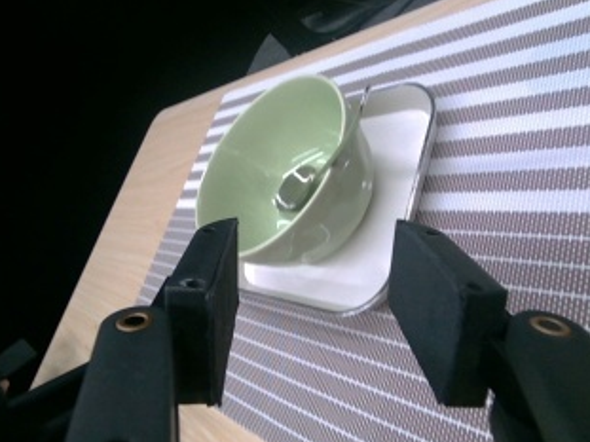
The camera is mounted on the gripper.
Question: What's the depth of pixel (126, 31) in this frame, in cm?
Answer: About 124.0 cm.

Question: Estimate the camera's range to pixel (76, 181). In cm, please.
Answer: About 113.9 cm.

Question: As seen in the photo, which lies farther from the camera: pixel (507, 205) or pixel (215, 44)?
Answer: Pixel (215, 44).

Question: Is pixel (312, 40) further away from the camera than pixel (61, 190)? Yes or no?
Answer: Yes.

